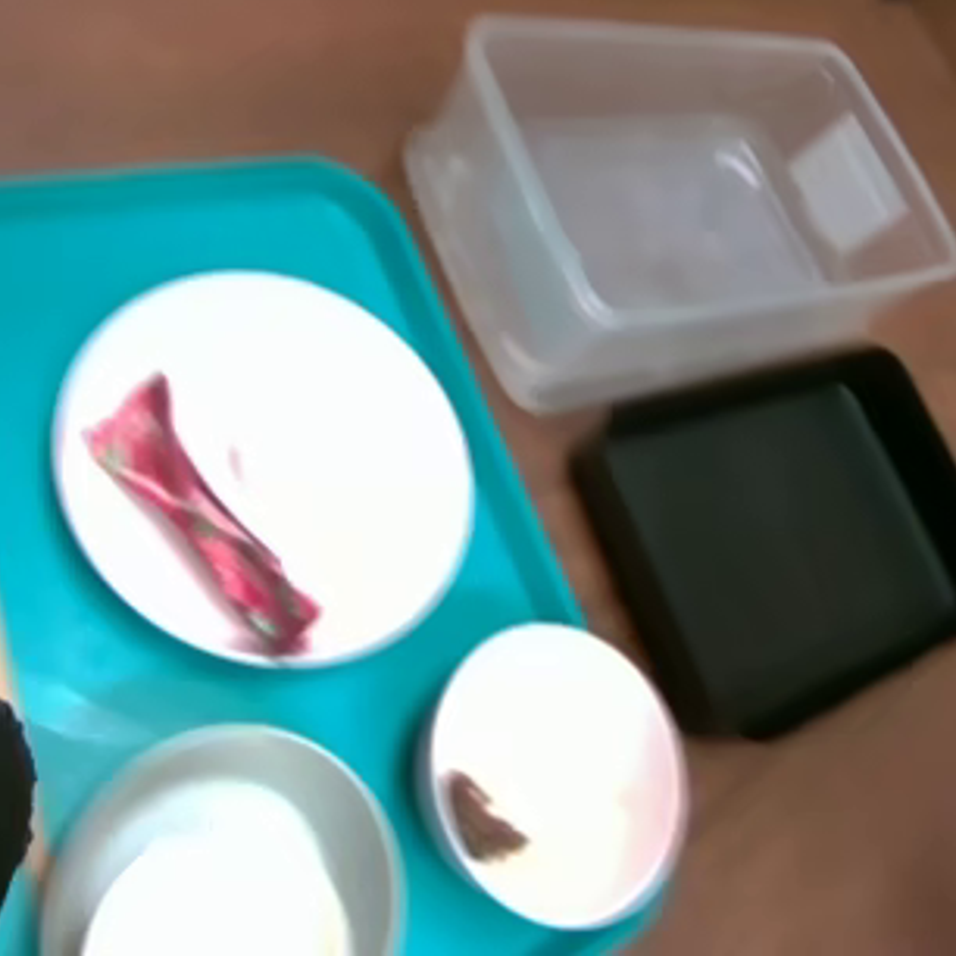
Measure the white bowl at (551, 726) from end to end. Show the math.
Physical size ≈ 12.1 cm
Edge pixels: (442, 699), (675, 855)
Apparent size = √((675 - 442)² + (855 - 699)²) = 280 px
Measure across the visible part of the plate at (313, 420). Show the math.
Physical size ≈ 19.1 cm
Edge pixels: (54, 468), (470, 468)
Apparent size = 470 - 54 = 416 px
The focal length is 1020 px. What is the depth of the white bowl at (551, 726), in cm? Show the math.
Depth = focal length × physical size / apparent size = 1020 × 12.1 / 280 = 44.1 cm
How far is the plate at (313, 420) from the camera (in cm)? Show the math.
Depth = focal length × physical size / apparent size = 1020 × 19.1 / 416 = 46.8 cm
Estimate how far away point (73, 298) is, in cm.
46.1
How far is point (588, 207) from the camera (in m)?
0.650
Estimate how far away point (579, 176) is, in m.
0.657
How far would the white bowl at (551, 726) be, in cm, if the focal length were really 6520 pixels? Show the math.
Depth = focal length × physical size / apparent size = 6520 × 12.1 / 280 = 281.8 cm
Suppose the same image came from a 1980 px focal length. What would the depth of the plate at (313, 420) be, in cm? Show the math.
Depth = focal length × physical size / apparent size = 1980 × 19.1 / 416 = 90.9 cm
